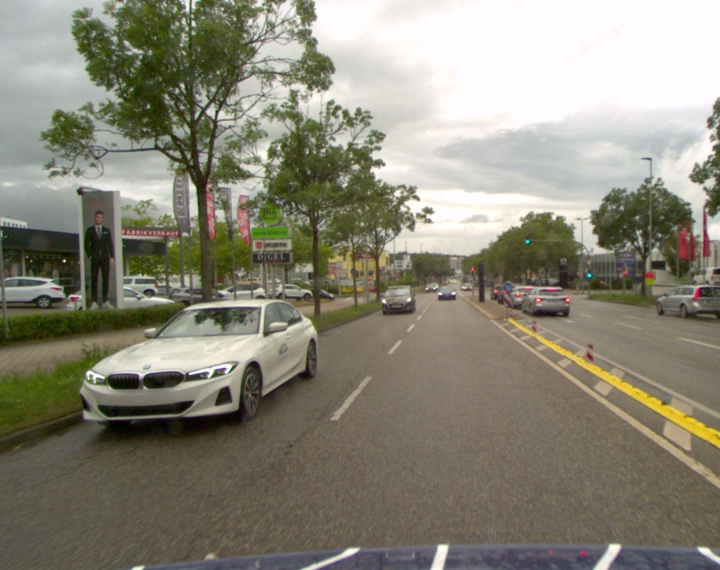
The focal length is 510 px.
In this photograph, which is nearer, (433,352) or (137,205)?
(433,352)

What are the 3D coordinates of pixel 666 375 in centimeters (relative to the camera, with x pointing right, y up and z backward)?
(554, -163, -830)

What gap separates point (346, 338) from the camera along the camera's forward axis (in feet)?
56.8

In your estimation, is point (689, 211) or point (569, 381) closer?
point (569, 381)

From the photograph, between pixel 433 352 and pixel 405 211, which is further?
pixel 405 211

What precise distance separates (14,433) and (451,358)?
7796mm

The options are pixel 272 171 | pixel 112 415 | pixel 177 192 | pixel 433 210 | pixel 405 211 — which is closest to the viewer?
pixel 112 415

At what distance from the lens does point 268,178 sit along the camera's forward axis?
68.7ft

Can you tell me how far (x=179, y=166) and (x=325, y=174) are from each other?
9.55m

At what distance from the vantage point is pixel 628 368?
907 cm

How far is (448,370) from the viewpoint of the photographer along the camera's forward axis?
9.71 metres

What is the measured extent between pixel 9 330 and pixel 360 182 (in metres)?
11.7

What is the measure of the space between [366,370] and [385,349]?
10.2 ft

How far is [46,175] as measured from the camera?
40.6 feet

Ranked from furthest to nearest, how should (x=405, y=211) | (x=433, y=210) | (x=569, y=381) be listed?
(x=405, y=211), (x=433, y=210), (x=569, y=381)

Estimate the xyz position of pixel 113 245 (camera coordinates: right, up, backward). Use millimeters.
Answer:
(-8912, 1445, -20975)

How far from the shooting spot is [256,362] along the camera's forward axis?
6.83m

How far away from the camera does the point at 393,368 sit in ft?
33.9

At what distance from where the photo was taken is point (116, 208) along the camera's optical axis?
2095 cm

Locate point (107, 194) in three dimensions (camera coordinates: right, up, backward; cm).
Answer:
(-909, 335, -2095)

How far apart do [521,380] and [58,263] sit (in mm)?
46497

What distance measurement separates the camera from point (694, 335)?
1440cm

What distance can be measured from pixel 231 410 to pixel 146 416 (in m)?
0.83
